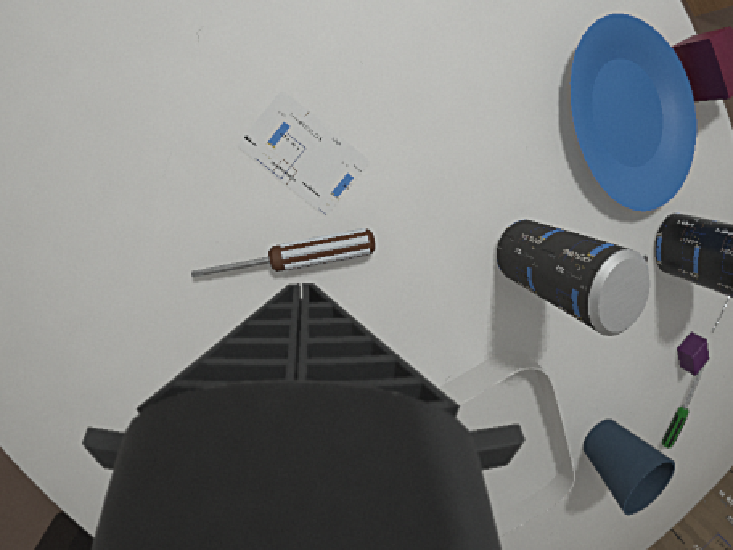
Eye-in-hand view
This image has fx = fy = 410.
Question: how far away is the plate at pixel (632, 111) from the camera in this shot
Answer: ~0.316 m

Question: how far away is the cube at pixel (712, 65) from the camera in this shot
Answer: ~0.265 m

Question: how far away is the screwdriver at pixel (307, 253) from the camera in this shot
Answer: ~0.288 m

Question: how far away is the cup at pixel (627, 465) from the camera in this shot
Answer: ~0.335 m

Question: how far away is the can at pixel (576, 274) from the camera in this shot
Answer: ~0.222 m

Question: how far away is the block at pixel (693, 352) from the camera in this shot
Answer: ~0.383 m

